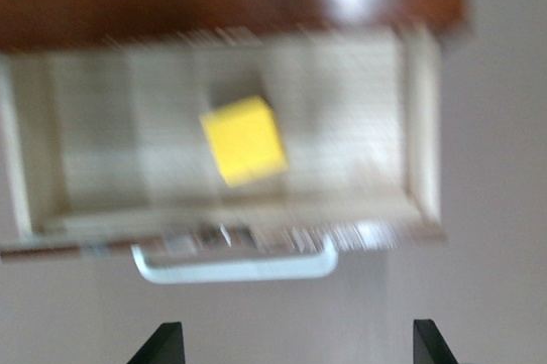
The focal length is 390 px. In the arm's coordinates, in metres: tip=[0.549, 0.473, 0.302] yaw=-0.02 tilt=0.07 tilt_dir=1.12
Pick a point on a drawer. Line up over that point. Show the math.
Drawer: at (110, 158)
Going straight down, the gripper lands at: (303, 254)
Error right in the picture ≈ -0.170 m
Error up in the picture ≈ 0.076 m
Picture right, in the arm's axes = (cos(yaw), sin(yaw)) = (cos(-0.02), sin(-0.02)) = (1.000, -0.020)
Picture up, in the arm's axes = (-sin(yaw), cos(yaw)) = (0.020, 1.000)
Move = error right × picture right + error up × picture up = -0.170 × (1.000, -0.020) + 0.076 × (0.020, 1.000) = (-0.168, 0.079) m
New position = tip + move = (0.549, 0.473) + (-0.168, 0.079) = (0.381, 0.552) m
Distance to move = √((-0.168)² + 0.079²) = 0.186 m
Lined up already (within 0.02 m)? 0.186 ≥ 0.02, so no
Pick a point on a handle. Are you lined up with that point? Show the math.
Handle: at (211, 274)
Going straight down, the gripper lands at: (303, 254)
Error right in the picture ≈ -0.081 m
Error up in the picture ≈ -0.028 m
Picture right, in the arm's axes = (cos(yaw), sin(yaw)) = (cos(-0.02), sin(-0.02)) = (1.000, -0.020)
Picture up, in the arm's axes = (-sin(yaw), cos(yaw)) = (0.020, 1.000)
Move = error right × picture right + error up × picture up = -0.081 × (1.000, -0.020) + (-0.028) × (0.020, 1.000) = (-0.082, -0.026) m
New position = tip + move = (0.549, 0.473) + (-0.082, -0.026) = (0.467, 0.447) m
Distance to move = √((-0.082)² + (-0.026)²) = 0.086 m
Lined up (within 0.02 m)? 0.086 ≥ 0.02, so no
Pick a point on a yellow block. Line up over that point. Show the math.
Yellow block: at (242, 133)
Going straight down, the gripper lands at: (303, 254)
Error right in the picture ≈ -0.042 m
Error up in the picture ≈ 0.090 m
Picture right, in the arm's axes = (cos(yaw), sin(yaw)) = (cos(-0.02), sin(-0.02)) = (1.000, -0.020)
Picture up, in the arm's axes = (-sin(yaw), cos(yaw)) = (0.020, 1.000)
Move = error right × picture right + error up × picture up = -0.042 × (1.000, -0.020) + 0.090 × (0.020, 1.000) = (-0.040, 0.091) m
New position = tip + move = (0.549, 0.473) + (-0.040, 0.091) = (0.509, 0.564) m
Distance to move = √((-0.040)² + 0.091²) = 0.099 m
Lined up already (within 0.02 m)? 0.099 ≥ 0.02, so no
